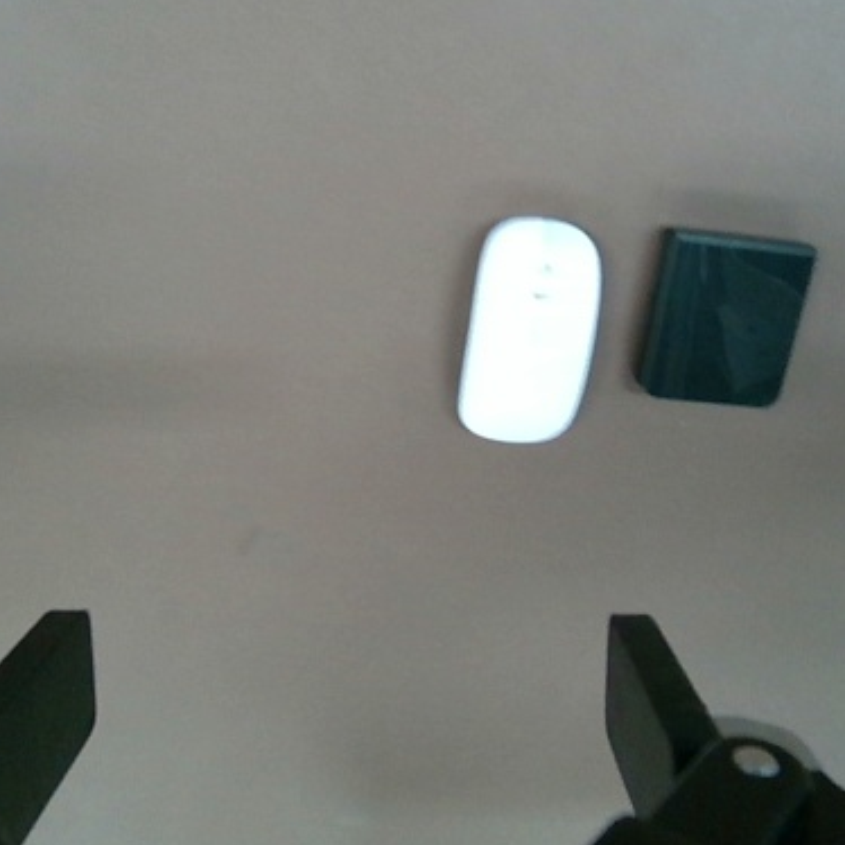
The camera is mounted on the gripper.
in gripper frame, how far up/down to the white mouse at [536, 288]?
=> Up by 6.0 cm
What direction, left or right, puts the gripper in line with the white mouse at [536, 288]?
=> Right
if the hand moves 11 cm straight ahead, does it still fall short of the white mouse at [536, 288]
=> Yes
